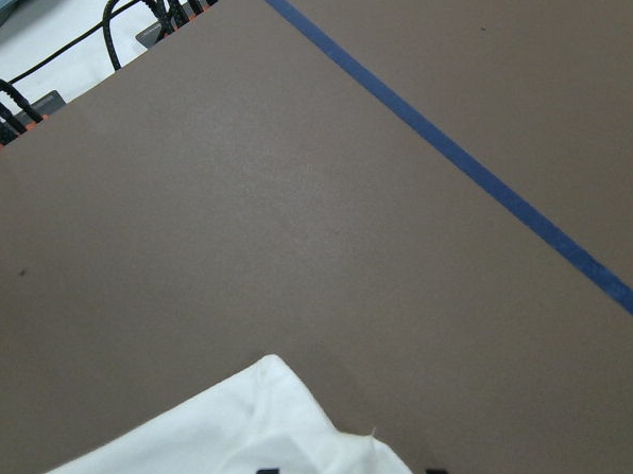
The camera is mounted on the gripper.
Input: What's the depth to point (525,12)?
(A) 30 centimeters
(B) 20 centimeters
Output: A
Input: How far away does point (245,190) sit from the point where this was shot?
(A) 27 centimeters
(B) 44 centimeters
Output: A
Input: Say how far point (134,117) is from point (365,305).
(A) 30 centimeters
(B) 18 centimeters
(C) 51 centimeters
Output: B
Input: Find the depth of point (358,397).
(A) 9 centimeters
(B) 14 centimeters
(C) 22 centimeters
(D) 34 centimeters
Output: C
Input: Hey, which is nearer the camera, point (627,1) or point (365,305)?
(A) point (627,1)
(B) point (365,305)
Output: B
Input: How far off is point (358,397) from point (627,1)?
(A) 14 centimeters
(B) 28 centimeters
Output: B
